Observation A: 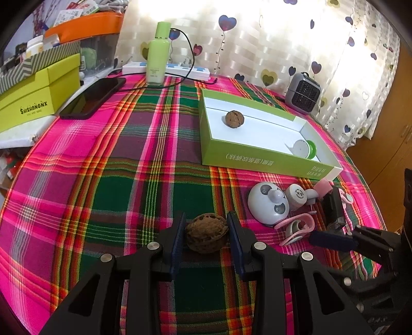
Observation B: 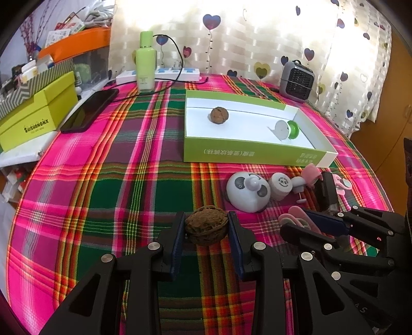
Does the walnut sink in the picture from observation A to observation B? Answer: yes
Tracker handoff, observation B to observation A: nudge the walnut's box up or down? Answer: up
